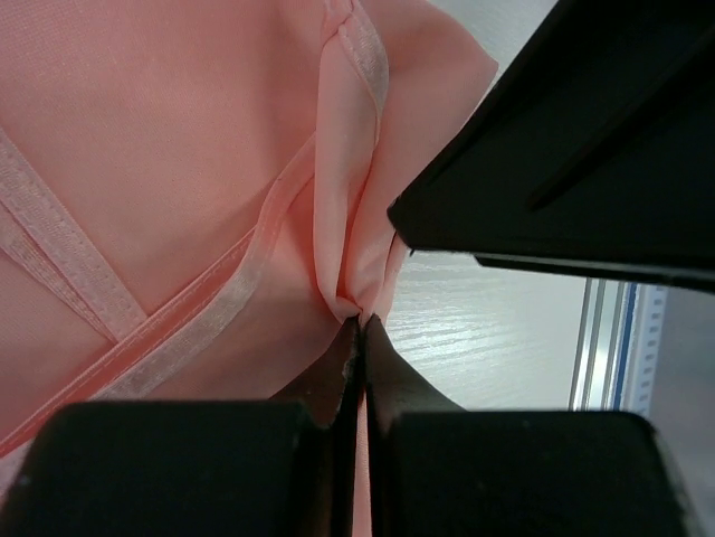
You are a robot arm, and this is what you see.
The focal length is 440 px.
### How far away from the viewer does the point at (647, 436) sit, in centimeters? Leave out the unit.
3.2

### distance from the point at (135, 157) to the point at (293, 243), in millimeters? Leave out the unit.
49

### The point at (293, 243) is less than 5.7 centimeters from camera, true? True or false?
False.

